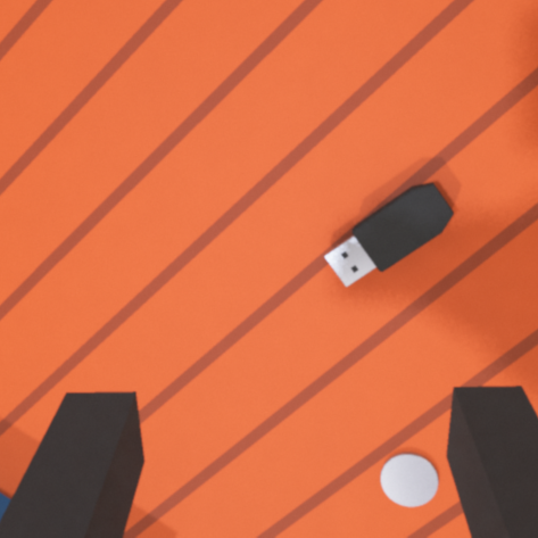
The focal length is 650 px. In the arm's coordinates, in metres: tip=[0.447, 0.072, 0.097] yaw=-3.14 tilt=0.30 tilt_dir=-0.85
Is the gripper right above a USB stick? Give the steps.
USB stick: pixel (391, 233)
Spot straight below the gripper: (373, 237)
Offset right in the picture ≈ 0.006 m
Offset up in the picture ≈ 0.001 m
Picture right, in the arm's axes = (cos(yaw), sin(yaw)) = (cos(-3.14), sin(-3.14)) = (-1.000, -0.002)
Picture up, in the arm's axes = (-sin(yaw), cos(yaw)) = (0.002, -1.000)
Move = offset right * picture right + offset up * picture up = 0.006 * (-1.000, -0.002) + 0.001 * (0.002, -1.000) = (-0.006, -0.001) m
New position = tip + move = (0.447, 0.072) + (-0.006, -0.001) = (0.441, 0.071) m
Length of the move = sqrt((-0.006)^2 + (-0.001)^2) = 0.006 m
Lined up (within 0.02 m)? 0.006 < 0.02, so yes
